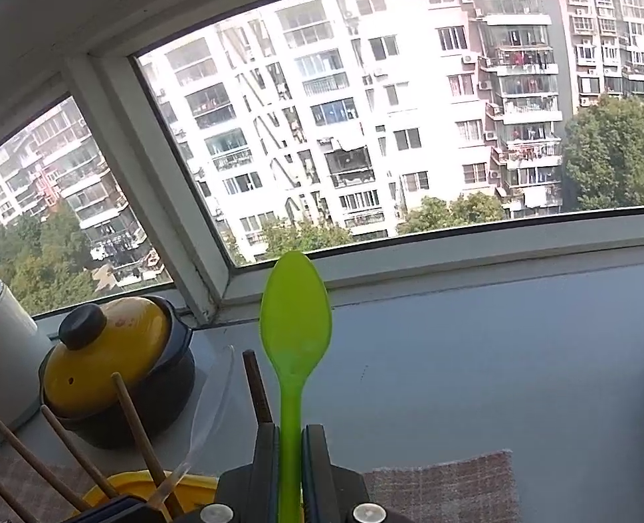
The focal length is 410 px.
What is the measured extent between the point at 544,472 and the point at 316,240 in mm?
338

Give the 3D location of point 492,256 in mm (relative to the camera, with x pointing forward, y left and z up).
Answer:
(413, -183, 11)

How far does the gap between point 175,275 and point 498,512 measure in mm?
387

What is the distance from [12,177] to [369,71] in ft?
1.509

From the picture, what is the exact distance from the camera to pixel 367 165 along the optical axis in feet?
1.367

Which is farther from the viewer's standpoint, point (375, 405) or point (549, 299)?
point (549, 299)

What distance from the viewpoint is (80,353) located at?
1.027 ft

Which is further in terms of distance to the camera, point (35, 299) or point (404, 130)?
point (35, 299)

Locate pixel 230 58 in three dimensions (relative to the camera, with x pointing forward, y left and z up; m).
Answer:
(0.354, 0.082, 0.198)

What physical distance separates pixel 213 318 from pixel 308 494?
409 mm

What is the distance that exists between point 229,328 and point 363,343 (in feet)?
0.522

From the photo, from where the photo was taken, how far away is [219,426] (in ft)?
1.105

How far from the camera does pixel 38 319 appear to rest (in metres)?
0.575

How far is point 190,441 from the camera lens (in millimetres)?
327

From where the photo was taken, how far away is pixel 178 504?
14.6cm

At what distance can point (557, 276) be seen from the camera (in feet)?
1.269

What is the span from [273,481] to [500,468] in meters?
0.218

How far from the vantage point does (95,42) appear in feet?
0.949

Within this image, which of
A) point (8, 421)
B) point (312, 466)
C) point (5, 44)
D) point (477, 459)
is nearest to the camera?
point (312, 466)

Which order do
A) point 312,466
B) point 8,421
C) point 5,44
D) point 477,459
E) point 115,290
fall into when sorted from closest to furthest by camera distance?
point 312,466 → point 477,459 → point 5,44 → point 8,421 → point 115,290

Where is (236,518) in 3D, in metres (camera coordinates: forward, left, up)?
(0.069, 0.017, -0.051)

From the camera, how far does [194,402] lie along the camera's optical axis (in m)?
0.372

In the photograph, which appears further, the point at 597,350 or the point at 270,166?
the point at 270,166
